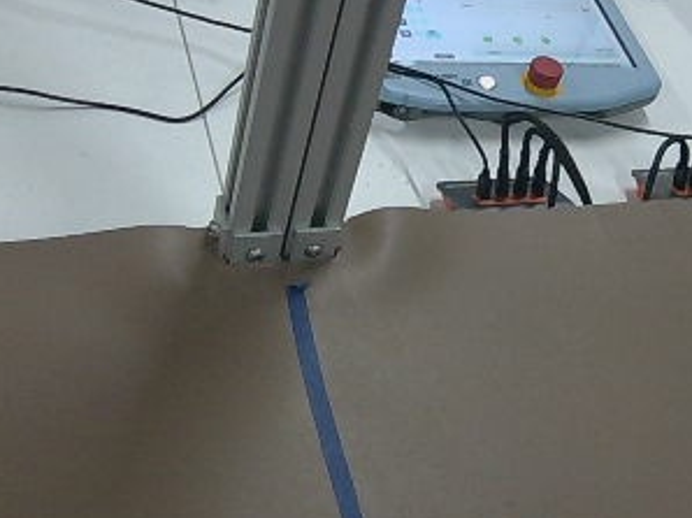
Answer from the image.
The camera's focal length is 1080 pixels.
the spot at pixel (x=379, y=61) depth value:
0.514 metres
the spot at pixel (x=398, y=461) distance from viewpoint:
0.538 metres
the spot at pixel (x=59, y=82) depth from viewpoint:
0.831 metres
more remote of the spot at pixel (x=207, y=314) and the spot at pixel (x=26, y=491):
The spot at pixel (x=207, y=314)
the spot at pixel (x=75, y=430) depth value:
0.519 metres
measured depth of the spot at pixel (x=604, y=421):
0.577 metres
